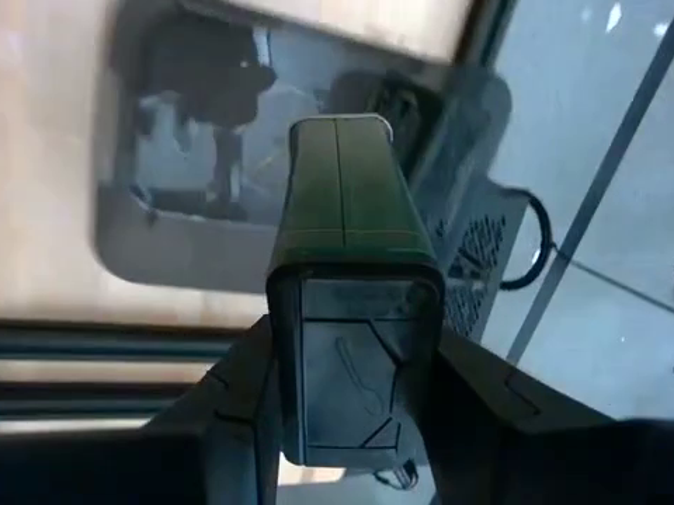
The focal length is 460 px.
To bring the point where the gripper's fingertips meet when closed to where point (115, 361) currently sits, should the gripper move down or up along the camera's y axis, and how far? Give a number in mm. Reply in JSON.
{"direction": "down", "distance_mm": 59}

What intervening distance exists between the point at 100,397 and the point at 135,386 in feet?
0.083

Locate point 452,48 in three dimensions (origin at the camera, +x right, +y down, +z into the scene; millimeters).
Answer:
(73, -130, 297)

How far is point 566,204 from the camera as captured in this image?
4.888 ft

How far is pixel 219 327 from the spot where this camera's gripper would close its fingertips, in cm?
25.0

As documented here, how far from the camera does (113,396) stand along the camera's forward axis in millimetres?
324

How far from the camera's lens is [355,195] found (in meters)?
0.095

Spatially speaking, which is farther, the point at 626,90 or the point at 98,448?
the point at 626,90

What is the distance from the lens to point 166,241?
11.69 inches

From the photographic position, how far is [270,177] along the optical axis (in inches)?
11.76

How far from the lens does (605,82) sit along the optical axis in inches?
52.18

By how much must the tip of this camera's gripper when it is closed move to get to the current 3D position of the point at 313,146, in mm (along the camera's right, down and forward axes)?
(-7, -46, 7)

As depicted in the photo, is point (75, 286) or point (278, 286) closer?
point (278, 286)

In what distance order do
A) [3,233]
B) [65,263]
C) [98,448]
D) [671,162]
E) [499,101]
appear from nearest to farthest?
1. [98,448]
2. [499,101]
3. [3,233]
4. [65,263]
5. [671,162]

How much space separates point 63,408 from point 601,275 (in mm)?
1863

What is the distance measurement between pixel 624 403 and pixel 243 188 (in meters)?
2.506

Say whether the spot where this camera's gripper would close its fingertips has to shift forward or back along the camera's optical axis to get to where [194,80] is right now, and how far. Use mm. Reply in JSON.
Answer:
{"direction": "forward", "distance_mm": 148}

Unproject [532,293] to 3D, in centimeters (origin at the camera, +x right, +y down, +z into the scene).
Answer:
(70.0, 14.9, 170.2)

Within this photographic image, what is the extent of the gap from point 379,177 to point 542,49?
1335 mm

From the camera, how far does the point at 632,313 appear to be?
6.331 ft

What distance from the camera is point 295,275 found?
0.074 m

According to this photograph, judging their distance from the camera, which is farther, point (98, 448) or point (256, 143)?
point (256, 143)

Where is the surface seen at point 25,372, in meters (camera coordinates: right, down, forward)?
(-0.218, 0.084, 0.301)

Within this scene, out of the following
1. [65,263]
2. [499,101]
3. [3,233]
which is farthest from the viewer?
[65,263]

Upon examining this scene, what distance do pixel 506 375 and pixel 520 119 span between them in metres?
1.371

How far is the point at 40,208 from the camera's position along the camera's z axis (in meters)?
0.263
